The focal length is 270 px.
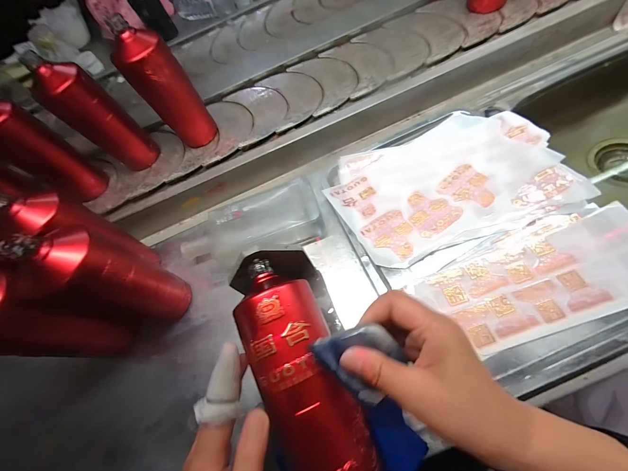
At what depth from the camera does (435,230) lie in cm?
39.3

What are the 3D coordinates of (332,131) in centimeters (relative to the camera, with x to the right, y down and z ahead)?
(3.5, -19.6, 52.1)

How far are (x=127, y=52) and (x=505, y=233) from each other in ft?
2.019

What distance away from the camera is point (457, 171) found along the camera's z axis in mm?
429

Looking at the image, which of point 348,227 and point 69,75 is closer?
point 348,227

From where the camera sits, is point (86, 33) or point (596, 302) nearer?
point (596, 302)

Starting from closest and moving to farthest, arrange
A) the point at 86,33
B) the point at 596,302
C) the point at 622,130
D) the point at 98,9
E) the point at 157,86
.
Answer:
1. the point at 596,302
2. the point at 157,86
3. the point at 622,130
4. the point at 98,9
5. the point at 86,33

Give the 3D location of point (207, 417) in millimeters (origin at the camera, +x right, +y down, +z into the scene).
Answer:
(-78, 132, 199)

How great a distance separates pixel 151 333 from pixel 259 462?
341 mm

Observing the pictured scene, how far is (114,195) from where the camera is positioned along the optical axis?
574mm

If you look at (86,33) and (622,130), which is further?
(86,33)

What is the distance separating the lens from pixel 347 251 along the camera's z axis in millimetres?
415

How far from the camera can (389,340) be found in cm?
20.9

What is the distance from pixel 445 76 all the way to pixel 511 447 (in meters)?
0.579

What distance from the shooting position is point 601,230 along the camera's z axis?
1.087 ft

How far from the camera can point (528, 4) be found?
547 millimetres

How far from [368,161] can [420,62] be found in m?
0.239

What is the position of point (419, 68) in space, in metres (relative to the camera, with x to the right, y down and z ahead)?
(0.202, -0.320, 0.527)

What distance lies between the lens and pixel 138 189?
1.808 feet

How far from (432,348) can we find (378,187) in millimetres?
304

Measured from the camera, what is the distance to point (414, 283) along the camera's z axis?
14.30 inches

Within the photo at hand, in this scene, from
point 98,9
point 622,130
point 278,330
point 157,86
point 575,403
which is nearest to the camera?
point 278,330

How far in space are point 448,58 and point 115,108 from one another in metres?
0.641
